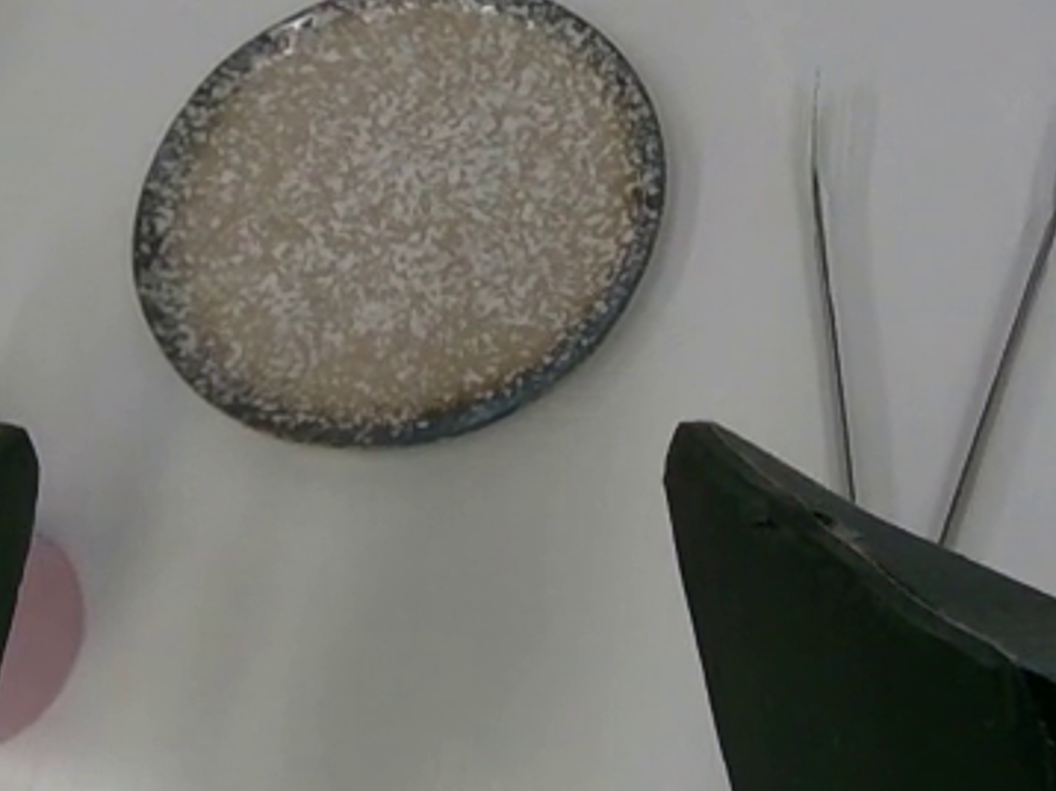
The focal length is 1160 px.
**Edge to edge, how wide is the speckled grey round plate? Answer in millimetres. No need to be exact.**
Approx. 273 millimeters

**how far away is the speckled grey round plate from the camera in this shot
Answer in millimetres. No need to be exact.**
Approx. 595 millimeters

